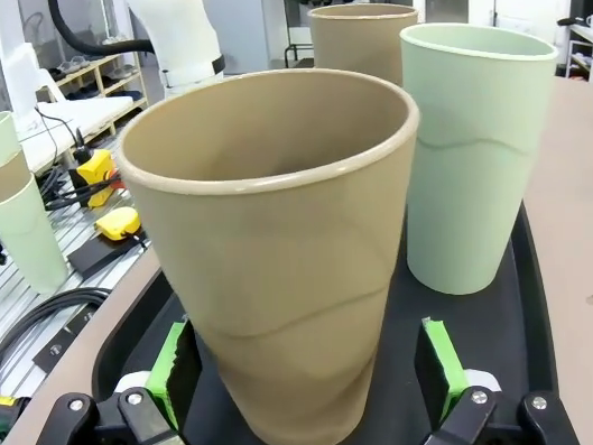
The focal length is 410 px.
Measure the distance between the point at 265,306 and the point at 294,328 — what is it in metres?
0.012

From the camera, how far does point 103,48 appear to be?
634 millimetres

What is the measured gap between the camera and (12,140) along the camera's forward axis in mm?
397

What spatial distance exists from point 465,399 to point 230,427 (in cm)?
14.4

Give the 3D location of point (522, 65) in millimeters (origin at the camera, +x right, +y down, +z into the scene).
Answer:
(100, -69, 151)

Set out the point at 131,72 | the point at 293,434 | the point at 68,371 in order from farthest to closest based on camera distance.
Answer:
1. the point at 131,72
2. the point at 68,371
3. the point at 293,434

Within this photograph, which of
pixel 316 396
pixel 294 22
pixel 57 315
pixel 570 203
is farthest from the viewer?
pixel 294 22

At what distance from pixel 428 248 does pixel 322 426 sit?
132 mm

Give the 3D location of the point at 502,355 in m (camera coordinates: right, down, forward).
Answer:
(0.121, 0.079, 0.208)

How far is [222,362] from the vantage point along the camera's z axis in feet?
0.433

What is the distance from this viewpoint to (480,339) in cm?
22.2

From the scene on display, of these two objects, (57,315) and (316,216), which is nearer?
(316,216)

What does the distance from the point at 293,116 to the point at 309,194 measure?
79 millimetres

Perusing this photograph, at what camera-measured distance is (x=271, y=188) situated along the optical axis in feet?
0.255

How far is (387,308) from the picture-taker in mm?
251

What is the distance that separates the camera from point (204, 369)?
224 millimetres

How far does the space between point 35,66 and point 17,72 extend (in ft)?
0.777

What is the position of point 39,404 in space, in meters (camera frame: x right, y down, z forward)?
(-0.164, 0.117, 0.204)

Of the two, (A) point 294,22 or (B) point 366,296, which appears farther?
(A) point 294,22

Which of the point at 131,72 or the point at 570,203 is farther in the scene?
the point at 131,72

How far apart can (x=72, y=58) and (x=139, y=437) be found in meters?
3.373

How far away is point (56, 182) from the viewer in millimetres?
677

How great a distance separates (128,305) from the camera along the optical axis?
272mm
